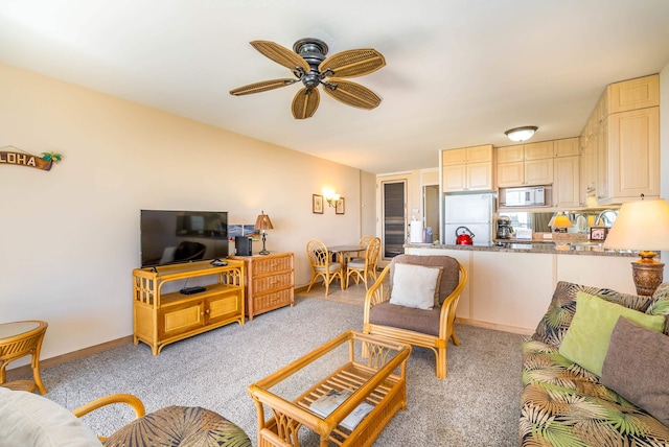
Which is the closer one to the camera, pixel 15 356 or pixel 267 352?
pixel 15 356

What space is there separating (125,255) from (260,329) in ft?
5.28

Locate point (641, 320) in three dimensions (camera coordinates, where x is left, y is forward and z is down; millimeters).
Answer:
(-1482, 1369, 467)

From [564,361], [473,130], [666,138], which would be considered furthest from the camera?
[473,130]

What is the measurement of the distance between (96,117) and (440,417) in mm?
3794

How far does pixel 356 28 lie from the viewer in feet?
6.01

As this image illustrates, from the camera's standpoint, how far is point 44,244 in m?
2.43

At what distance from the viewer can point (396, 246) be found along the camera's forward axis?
7.19 m

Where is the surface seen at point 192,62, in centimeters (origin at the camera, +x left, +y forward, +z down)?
(110, 220, -125)

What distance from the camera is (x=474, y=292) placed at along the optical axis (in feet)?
10.8

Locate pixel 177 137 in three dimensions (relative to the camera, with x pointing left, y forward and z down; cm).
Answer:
(184, 332, -101)

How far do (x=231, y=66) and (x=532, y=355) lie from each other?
292 centimetres

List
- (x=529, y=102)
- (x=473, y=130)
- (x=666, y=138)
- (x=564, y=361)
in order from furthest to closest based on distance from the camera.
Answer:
(x=473, y=130), (x=529, y=102), (x=666, y=138), (x=564, y=361)

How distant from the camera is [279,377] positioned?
143 cm

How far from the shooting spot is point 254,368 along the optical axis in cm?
238

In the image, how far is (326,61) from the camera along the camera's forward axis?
68.7 inches

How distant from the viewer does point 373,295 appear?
2.73m

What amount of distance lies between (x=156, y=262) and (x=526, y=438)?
310cm

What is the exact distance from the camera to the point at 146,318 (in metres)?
2.75

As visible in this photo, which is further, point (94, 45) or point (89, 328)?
point (89, 328)

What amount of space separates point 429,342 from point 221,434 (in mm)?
1644

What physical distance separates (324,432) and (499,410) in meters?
1.34

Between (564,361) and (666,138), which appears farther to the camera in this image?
(666,138)
